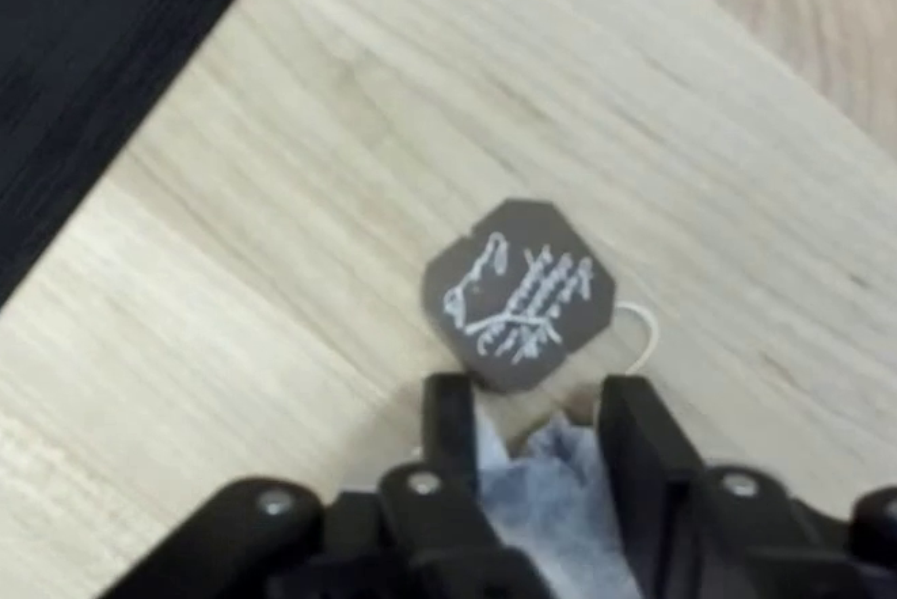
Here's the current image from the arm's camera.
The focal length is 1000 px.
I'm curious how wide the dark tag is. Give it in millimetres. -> About 28 millimeters
